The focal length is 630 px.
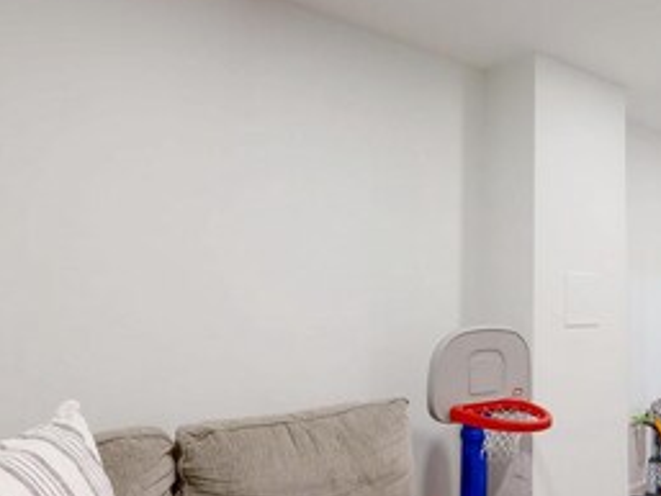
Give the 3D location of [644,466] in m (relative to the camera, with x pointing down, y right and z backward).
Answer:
(1.51, 2.17, -3.91)

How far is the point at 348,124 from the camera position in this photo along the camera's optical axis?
286 centimetres

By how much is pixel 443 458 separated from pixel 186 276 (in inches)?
58.1

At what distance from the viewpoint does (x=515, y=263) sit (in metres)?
2.99

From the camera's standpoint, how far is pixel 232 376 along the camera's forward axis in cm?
250

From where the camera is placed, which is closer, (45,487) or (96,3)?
(45,487)

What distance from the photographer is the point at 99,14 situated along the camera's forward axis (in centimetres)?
239

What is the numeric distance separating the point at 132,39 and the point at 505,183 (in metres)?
1.73

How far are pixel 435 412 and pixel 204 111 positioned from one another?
147 cm

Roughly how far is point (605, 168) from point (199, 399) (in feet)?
7.70

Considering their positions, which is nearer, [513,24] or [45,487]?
[45,487]

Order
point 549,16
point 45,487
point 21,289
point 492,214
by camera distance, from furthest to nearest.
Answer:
point 492,214
point 549,16
point 21,289
point 45,487

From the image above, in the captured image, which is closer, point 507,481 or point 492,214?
point 507,481

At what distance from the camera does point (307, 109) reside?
2755 mm

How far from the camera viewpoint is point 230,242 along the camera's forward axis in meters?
2.54

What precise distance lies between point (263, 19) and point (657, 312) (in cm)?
326

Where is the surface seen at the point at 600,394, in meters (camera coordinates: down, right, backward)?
(0.78, 1.45, -3.10)

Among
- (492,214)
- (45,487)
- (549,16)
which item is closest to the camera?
(45,487)

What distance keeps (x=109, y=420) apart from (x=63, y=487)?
820mm

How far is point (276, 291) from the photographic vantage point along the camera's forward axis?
8.62 feet

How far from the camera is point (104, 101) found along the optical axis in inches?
93.1

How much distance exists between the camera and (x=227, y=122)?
8.46 ft

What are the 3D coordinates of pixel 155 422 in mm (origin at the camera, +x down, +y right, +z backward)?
(630, -591, -2345)
